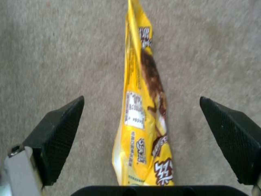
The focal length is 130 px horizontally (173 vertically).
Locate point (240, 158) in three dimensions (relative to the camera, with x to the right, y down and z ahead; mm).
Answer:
(65, 28, 79)

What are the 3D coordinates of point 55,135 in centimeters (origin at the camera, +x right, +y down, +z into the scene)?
(-4.6, 1.8, 7.8)

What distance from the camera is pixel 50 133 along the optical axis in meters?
0.076

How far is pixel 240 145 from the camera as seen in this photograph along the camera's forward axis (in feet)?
0.258

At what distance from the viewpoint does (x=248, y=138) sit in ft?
0.240

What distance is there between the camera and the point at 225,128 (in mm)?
91

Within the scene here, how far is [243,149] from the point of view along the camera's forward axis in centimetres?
7.7

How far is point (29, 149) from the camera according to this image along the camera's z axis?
2.63 inches

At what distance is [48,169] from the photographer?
7.3cm

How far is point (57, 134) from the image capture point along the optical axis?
0.263ft

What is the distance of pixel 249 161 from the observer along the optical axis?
0.073 meters
